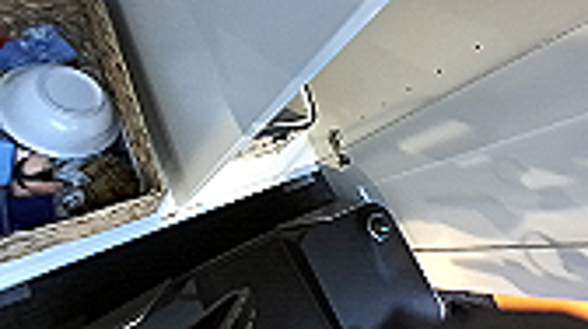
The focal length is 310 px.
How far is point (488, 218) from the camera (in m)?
0.564
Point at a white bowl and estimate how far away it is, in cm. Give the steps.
Location: (57, 110)
Edges: (59, 68), (59, 155)
Span in the image = 155 - 68 = 87 px
True span ≈ 14.9 cm
Distance from the camera = focal length × true span / span in the image = 310 × 14.9 / 87 = 53.1 cm
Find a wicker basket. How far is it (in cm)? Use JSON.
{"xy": [131, 113], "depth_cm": 52.2}
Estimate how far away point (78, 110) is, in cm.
53.2
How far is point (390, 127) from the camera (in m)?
0.643
